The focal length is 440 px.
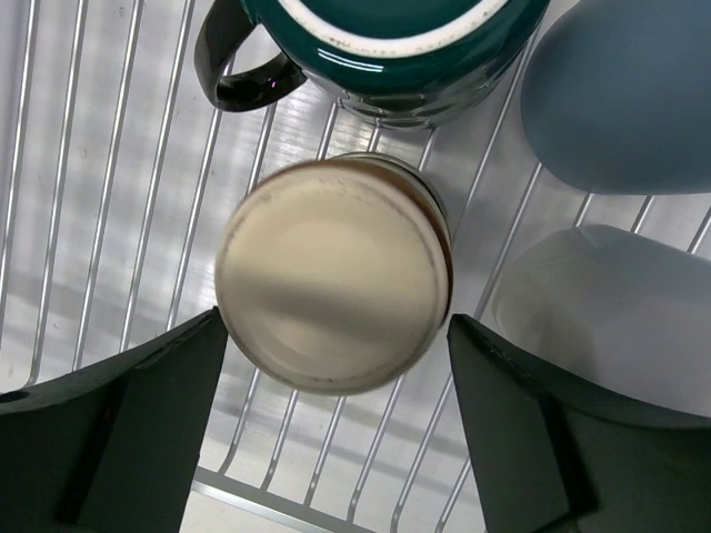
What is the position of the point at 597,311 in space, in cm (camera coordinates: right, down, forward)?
(6.6, 1.1, 11.8)

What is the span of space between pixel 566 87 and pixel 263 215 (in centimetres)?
10.0

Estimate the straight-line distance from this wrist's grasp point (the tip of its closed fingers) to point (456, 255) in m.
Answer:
0.112

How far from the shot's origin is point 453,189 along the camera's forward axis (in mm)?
230

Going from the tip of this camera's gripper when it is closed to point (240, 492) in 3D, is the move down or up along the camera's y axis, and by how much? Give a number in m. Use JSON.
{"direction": "down", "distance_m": 0.092}

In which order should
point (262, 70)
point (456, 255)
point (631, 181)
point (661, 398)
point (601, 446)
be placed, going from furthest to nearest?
point (456, 255), point (262, 70), point (631, 181), point (661, 398), point (601, 446)

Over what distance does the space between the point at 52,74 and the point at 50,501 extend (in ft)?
0.855

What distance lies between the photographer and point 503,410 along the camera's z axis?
98 millimetres

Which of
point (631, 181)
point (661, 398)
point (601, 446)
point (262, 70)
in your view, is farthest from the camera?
point (262, 70)

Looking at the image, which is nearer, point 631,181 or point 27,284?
point 631,181

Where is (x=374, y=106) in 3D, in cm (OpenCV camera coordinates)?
(0.6, -4.7, 12.5)

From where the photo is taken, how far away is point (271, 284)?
117mm

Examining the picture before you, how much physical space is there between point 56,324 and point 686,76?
1.100ft

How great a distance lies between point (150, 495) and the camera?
97 millimetres

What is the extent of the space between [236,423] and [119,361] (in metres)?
0.202

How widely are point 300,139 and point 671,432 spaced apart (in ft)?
0.715

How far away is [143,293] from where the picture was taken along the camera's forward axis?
268mm

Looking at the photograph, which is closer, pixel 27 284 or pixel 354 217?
pixel 354 217

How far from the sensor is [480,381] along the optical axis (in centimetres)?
11.5

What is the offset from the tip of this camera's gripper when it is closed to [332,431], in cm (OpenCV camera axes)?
(-0.7, 8.3, 12.2)

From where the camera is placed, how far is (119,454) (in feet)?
0.276

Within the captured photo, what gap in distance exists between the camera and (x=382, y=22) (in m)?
0.098

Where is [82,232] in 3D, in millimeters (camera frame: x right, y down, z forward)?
(-166, -23, 264)

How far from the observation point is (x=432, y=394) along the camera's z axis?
0.259 metres

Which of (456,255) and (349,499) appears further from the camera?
(349,499)

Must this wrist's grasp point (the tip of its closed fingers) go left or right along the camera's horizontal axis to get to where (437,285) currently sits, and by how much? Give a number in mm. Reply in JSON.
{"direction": "right", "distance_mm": 27}

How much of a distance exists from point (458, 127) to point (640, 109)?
0.125 m
